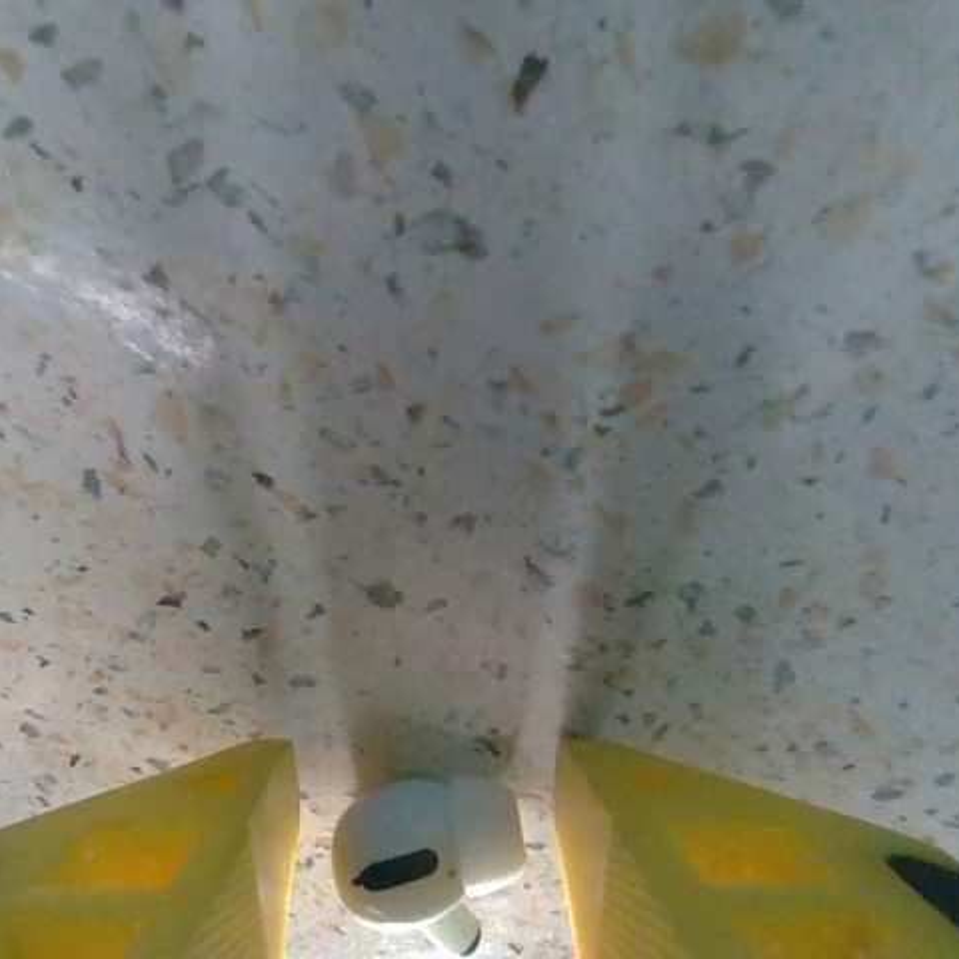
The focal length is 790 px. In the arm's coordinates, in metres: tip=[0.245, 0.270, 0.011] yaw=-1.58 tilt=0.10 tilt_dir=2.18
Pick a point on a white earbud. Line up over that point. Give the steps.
White earbud: pixel (422, 844)
Spot straight below the gripper: (426, 778)
Gap right in the image ≈ 0.000 m
Gap up in the image ≈ -0.001 m
Image right, in the arm's axes = (cos(yaw), sin(yaw)) = (cos(-1.58), sin(-1.58)) = (-0.009, -1.000)
Image up, in the arm's axes = (-sin(yaw), cos(yaw)) = (1.000, -0.009)
Move = gap right · image right + gap up · image up = 0.000 · (-0.009, -1.000) + (-0.001) · (1.000, -0.009) = (-0.001, 0.000) m
Target = tip + move = (0.245, 0.270) + (-0.001, 0.000) = (0.244, 0.270) m
Distance to move = √((-0.001)² + 0.000²) = 0.001 m
Lined up before the move (within 0.02 m)? 0.001 < 0.02, so yes
